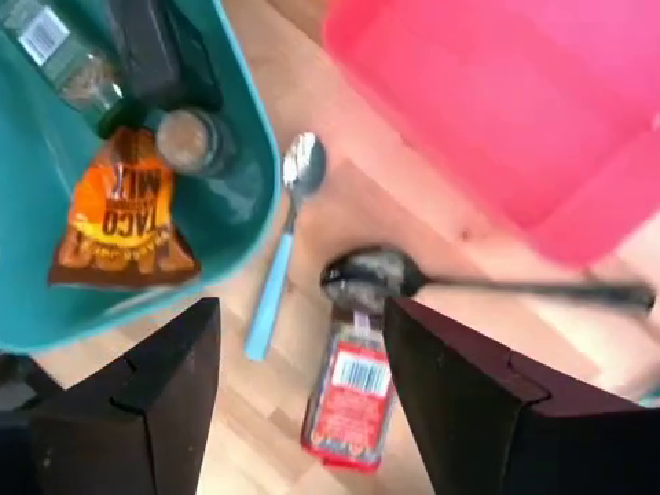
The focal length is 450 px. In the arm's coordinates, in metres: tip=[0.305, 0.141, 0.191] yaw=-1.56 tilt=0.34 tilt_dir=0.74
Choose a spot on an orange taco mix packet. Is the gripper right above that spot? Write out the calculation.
Orange taco mix packet: at (118, 206)
Spot straight below the gripper: (353, 242)
Offset right in the image ~ -0.126 m
Offset up in the image ~ 0.024 m
Image right, in the arm's axes = (cos(yaw), sin(yaw)) = (cos(-1.56), sin(-1.56)) = (0.011, -1.000)
Image up, in the arm's axes = (-sin(yaw), cos(yaw)) = (1.000, 0.011)
Move = offset right * image right + offset up * image up = -0.126 * (0.011, -1.000) + 0.024 * (1.000, 0.011) = (0.023, 0.126) m
New position = tip + move = (0.305, 0.141) + (0.023, 0.126) = (0.328, 0.267) m
Distance to move = sqrt(0.023**2 + 0.126**2) = 0.128 m
Lined up (within 0.02 m)? 0.128 >= 0.02, so no
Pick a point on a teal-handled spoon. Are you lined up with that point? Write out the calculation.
Teal-handled spoon: at (285, 235)
Spot straight below the gripper: (353, 242)
Offset right in the image ~ -0.046 m
Offset up in the image ~ 0.003 m
Image right, in the arm's axes = (cos(yaw), sin(yaw)) = (cos(-1.56), sin(-1.56)) = (0.011, -1.000)
Image up, in the arm's axes = (-sin(yaw), cos(yaw)) = (1.000, 0.011)
Move = offset right * image right + offset up * image up = -0.046 * (0.011, -1.000) + 0.003 * (1.000, 0.011) = (0.002, 0.046) m
New position = tip + move = (0.305, 0.141) + (0.002, 0.046) = (0.307, 0.187) m
Distance to move = sqrt(0.002**2 + 0.046**2) = 0.046 m
Lined up (within 0.02 m)? 0.046 >= 0.02, so no
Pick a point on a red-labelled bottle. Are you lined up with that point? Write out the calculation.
Red-labelled bottle: at (343, 392)
Spot straight below the gripper: (353, 242)
Offset right in the image ~ -0.001 m
Offset up in the image ~ -0.082 m
Image right, in the arm's axes = (cos(yaw), sin(yaw)) = (cos(-1.56), sin(-1.56)) = (0.011, -1.000)
Image up, in the arm's axes = (-sin(yaw), cos(yaw)) = (1.000, 0.011)
Move = offset right * image right + offset up * image up = -0.001 * (0.011, -1.000) + (-0.082) * (1.000, 0.011) = (-0.082, 0.000) m
New position = tip + move = (0.305, 0.141) + (-0.082, 0.000) = (0.223, 0.141) m
Distance to move = sqrt((-0.082)**2 + 0.000**2) = 0.082 m
Lined up (within 0.02 m)? 0.082 >= 0.02, so no
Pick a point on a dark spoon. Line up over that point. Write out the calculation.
Dark spoon: at (382, 275)
Spot straight below the gripper: (353, 242)
Offset right in the image ~ 0.020 m
Offset up in the image ~ -0.020 m
Image right, in the arm's axes = (cos(yaw), sin(yaw)) = (cos(-1.56), sin(-1.56)) = (0.011, -1.000)
Image up, in the arm's axes = (-sin(yaw), cos(yaw)) = (1.000, 0.011)
Move = offset right * image right + offset up * image up = 0.020 * (0.011, -1.000) + (-0.020) * (1.000, 0.011) = (-0.020, -0.020) m
New position = tip + move = (0.305, 0.141) + (-0.020, -0.020) = (0.285, 0.121) m
Distance to move = sqrt((-0.020)**2 + (-0.020)**2) = 0.028 m
Lined up already (within 0.02 m)? 0.028 >= 0.02, so no
